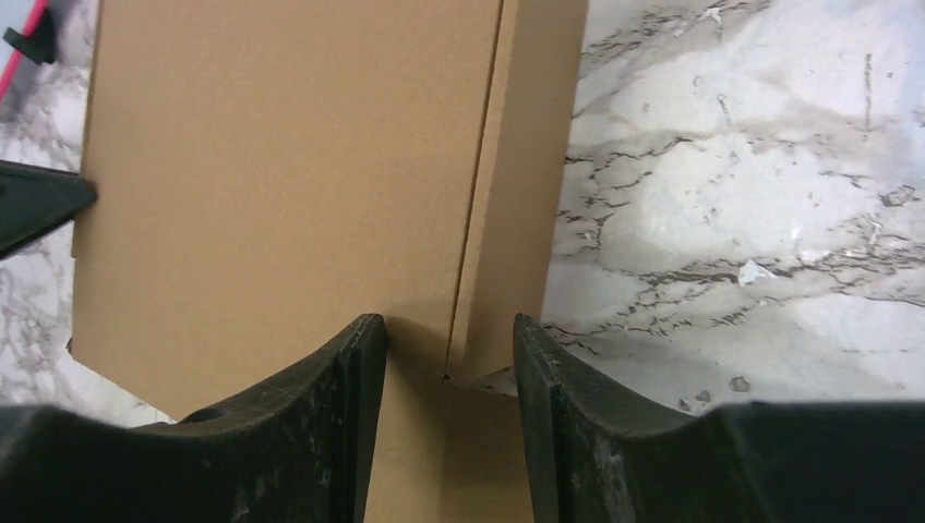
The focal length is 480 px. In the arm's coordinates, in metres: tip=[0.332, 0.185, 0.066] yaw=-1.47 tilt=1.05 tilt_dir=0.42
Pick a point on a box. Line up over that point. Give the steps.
Box: at (328, 136)
Where the gripper would land: (448, 324)
Offset right in the picture ≈ -0.042 m
Offset up in the picture ≈ 0.066 m
Picture right, in the arm's axes = (cos(yaw), sin(yaw)) = (cos(-1.47), sin(-1.47)) = (0.101, -0.995)
Picture up, in the arm's axes = (-sin(yaw), cos(yaw)) = (0.995, 0.101)
Move = offset right × picture right + offset up × picture up = -0.042 × (0.101, -0.995) + 0.066 × (0.995, 0.101) = (0.061, 0.048) m
Goal = tip + move = (0.332, 0.185) + (0.061, 0.048) = (0.393, 0.233) m
Length of the move = √(0.061² + 0.048²) = 0.078 m
Lined up already (within 0.02 m)? 0.078 ≥ 0.02, so no
